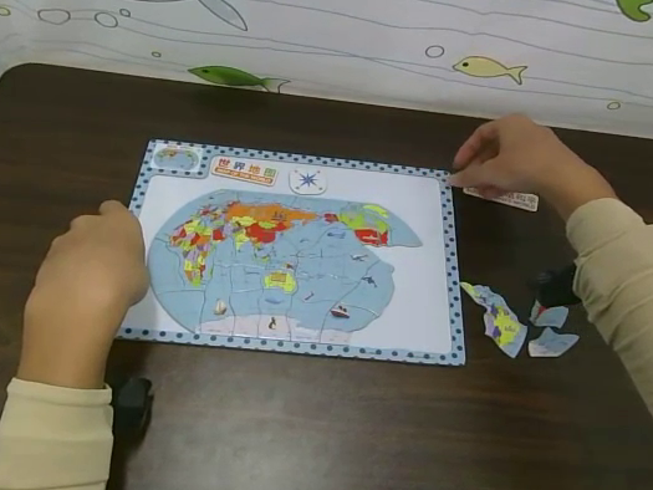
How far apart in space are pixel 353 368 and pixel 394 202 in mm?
185

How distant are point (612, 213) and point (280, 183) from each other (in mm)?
288

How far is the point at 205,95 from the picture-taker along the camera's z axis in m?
0.68

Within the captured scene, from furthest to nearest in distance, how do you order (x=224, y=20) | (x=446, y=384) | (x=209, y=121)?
1. (x=209, y=121)
2. (x=224, y=20)
3. (x=446, y=384)

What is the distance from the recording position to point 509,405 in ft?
1.53

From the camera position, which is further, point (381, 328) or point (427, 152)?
point (427, 152)

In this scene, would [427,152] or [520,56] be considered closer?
[520,56]

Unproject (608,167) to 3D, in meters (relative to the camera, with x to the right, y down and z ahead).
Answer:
(0.312, -0.096, 0.641)

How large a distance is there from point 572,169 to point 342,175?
0.709ft

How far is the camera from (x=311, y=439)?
0.43m

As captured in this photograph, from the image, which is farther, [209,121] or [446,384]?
[209,121]

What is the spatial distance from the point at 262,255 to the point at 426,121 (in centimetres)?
31.6

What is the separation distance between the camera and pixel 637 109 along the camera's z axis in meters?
0.59

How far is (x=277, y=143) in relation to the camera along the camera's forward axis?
0.70 m

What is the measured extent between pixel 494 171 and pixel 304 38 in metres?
0.22

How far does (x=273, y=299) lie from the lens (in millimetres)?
484

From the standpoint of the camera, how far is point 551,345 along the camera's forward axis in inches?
19.60

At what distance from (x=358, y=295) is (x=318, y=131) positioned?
0.945ft

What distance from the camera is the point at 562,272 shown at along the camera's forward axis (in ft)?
1.50

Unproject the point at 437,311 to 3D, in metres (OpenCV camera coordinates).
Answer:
(0.096, 0.064, 0.498)

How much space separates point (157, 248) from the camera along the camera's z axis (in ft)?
1.63

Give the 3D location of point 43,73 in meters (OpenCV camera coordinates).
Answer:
(-0.298, -0.200, 0.600)

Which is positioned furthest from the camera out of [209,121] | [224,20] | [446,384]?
[209,121]
